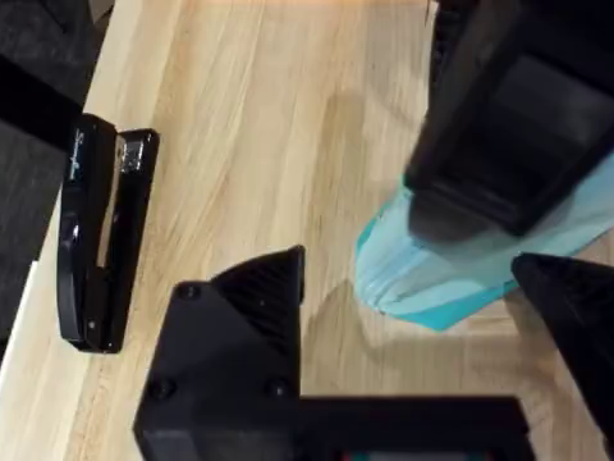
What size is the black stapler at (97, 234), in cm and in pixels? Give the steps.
True span ≈ 16.5 cm
Endpoints: (77, 347), (116, 133)
Apparent span = √((116 - 77)² + (347 - 133)²) = 218 px
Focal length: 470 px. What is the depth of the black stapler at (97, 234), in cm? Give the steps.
Depth = focal length × true span / apparent span = 470 × 16.5 / 218 = 35.6 cm
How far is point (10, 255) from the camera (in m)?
1.702
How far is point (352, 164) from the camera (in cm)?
32.6
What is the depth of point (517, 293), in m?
0.265
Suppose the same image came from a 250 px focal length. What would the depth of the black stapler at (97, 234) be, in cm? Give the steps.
Depth = focal length × true span / apparent span = 250 × 16.5 / 218 = 18.9 cm
